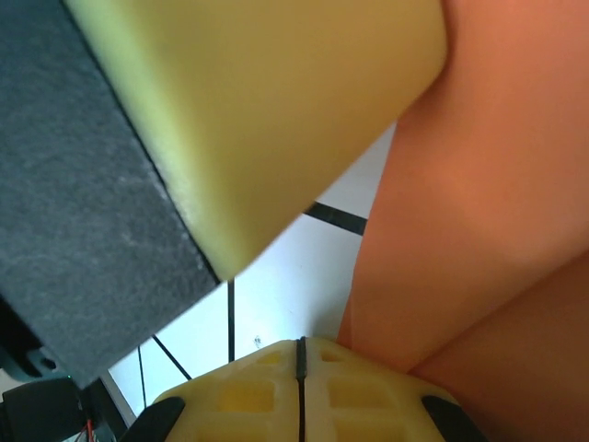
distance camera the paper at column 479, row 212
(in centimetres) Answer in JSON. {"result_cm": 5.8}
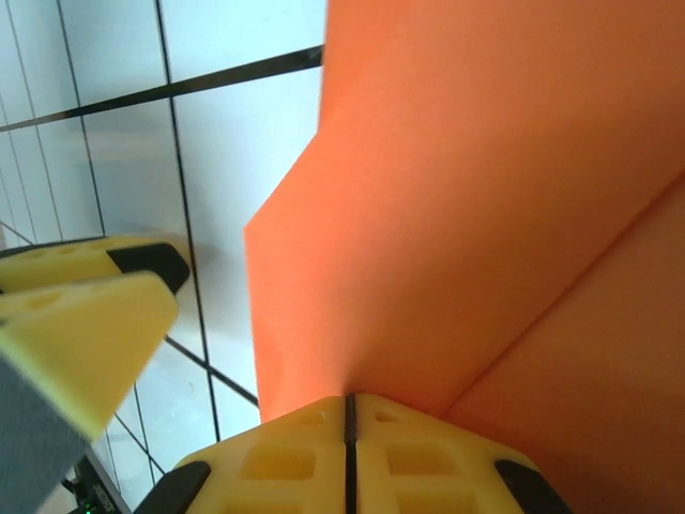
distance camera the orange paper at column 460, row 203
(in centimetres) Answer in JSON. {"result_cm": 6.8}
